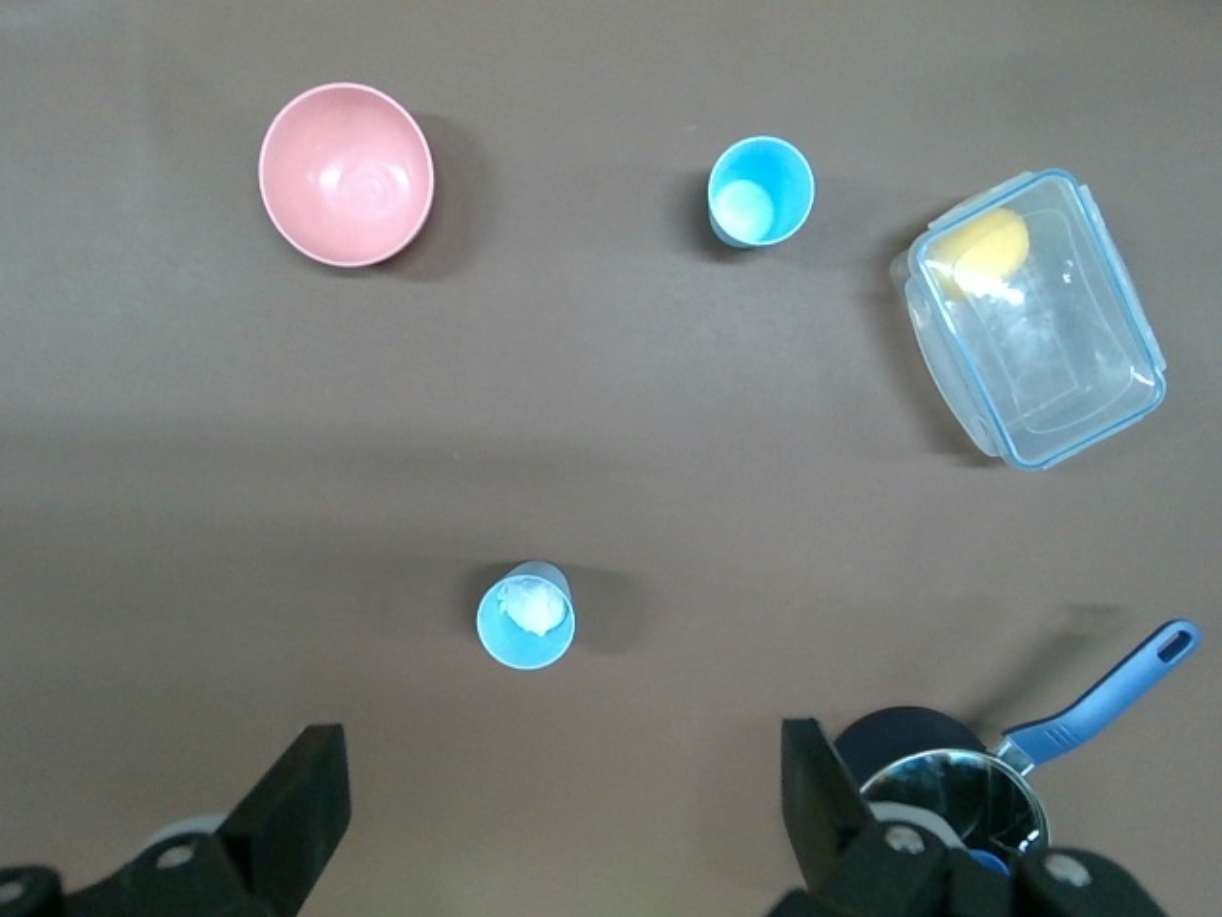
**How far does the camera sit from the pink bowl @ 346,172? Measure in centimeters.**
59 cm

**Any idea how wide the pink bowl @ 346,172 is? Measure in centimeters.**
13 cm

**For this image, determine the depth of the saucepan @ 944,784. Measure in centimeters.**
60 cm

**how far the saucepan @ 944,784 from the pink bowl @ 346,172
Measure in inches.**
27 in

